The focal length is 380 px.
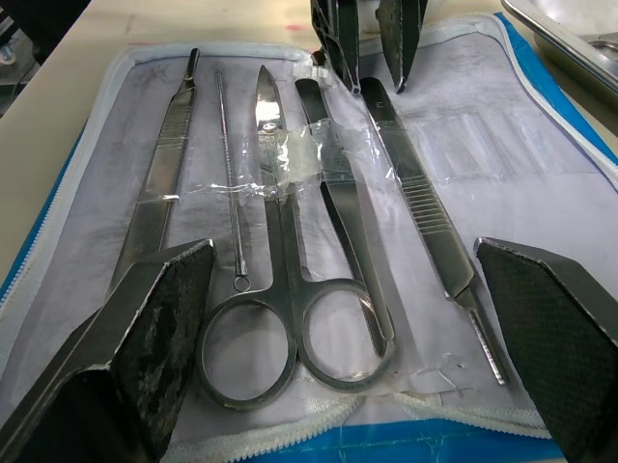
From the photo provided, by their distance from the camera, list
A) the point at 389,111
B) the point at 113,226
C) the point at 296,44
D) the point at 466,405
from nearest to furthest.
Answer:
the point at 466,405, the point at 113,226, the point at 389,111, the point at 296,44

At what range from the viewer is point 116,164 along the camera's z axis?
0.125m

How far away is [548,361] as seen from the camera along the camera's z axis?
0.070 meters

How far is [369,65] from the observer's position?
0.507 ft

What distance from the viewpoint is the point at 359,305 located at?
3.67 inches

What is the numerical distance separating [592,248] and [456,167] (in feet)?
0.140

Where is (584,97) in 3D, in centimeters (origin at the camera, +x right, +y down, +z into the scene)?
(10.6, -5.0, 14.4)

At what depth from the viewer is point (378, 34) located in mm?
164

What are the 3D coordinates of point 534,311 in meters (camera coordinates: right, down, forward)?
(0.044, 0.016, 0.074)

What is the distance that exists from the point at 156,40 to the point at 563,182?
190mm

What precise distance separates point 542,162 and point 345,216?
6.6 cm

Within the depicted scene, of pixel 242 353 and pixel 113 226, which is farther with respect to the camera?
pixel 113 226

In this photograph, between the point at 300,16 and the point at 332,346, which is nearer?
the point at 332,346

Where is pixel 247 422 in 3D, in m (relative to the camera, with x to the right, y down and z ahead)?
(-0.013, 0.040, 0.078)

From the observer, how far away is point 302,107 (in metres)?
0.146

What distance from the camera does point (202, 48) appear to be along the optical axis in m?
0.171

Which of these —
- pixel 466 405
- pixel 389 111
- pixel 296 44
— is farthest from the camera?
pixel 296 44

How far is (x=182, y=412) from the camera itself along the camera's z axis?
78 millimetres

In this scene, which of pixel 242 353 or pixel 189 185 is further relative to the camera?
pixel 189 185

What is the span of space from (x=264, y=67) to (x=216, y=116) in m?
0.033

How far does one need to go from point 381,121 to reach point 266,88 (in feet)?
0.160

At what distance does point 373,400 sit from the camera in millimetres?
80
